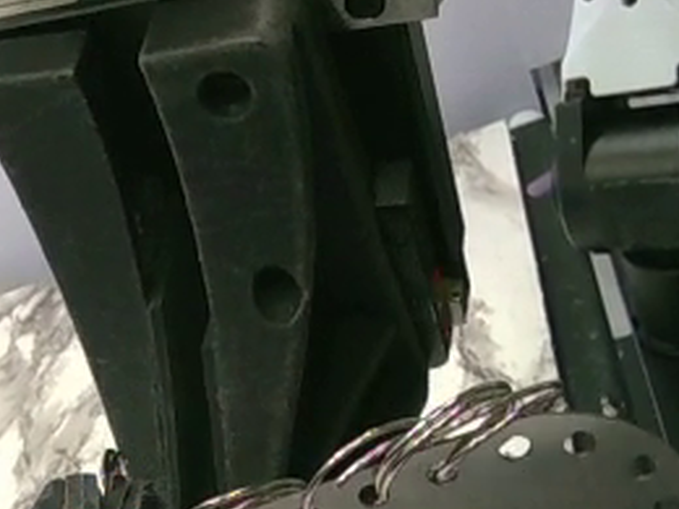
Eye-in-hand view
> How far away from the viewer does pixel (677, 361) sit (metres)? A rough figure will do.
It's roughly 0.53 metres from the lens.
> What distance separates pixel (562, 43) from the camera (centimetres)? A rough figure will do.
The camera is 79 centimetres from pixel (562, 43).
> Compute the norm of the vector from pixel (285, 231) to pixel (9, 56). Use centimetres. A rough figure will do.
Just about 5 centimetres.
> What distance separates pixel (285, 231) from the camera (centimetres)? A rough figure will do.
I'd say 16 centimetres.
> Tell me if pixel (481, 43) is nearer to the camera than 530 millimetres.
no
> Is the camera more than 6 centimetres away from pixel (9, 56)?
yes
